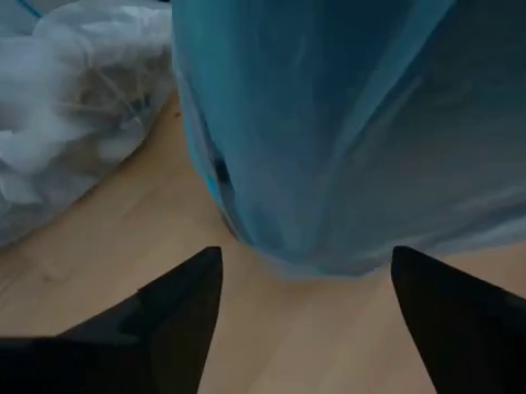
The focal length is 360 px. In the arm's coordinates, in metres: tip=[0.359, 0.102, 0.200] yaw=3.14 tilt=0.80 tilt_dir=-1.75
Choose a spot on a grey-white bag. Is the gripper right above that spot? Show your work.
Grey-white bag: at (26, 100)
Where the gripper would land: (250, 326)
Gap right in the image ≈ -0.173 m
Gap up in the image ≈ 0.143 m
Image right, in the arm's axes = (cos(yaw), sin(yaw)) = (cos(3.14), sin(3.14)) = (-1.000, 0.002)
Image up, in the arm's axes = (-sin(yaw), cos(yaw)) = (-0.002, -1.000)
Move = gap right × image right + gap up × image up = -0.173 × (-1.000, 0.002) + 0.143 × (-0.002, -1.000) = (0.173, -0.143) m
Target = tip + move = (0.359, 0.102) + (0.173, -0.143) = (0.532, -0.041) m
Length of the move = √(0.173² + (-0.143)²) = 0.224 m
Lined up (within 0.02 m)? 0.224 ≥ 0.02, so no
